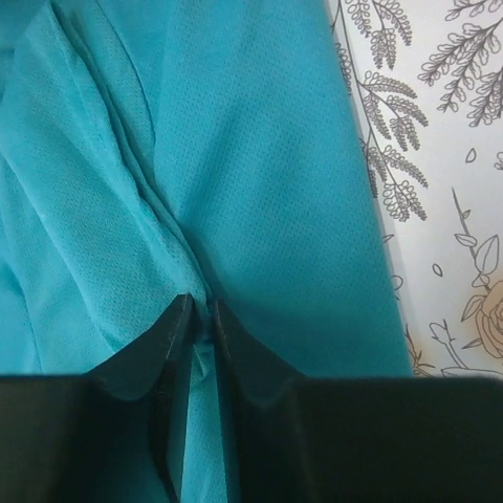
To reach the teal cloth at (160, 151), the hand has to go left.
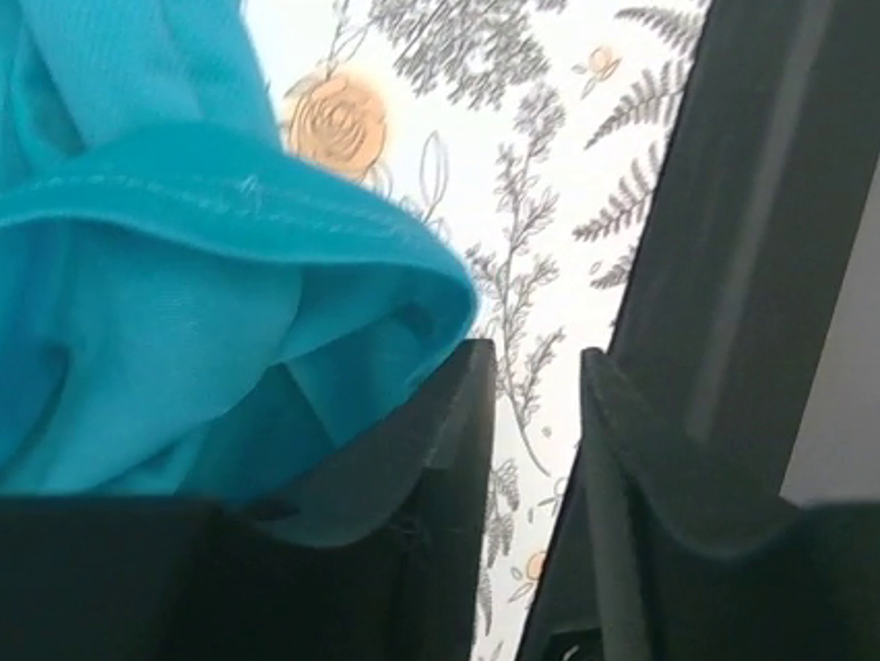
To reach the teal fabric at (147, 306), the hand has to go left.
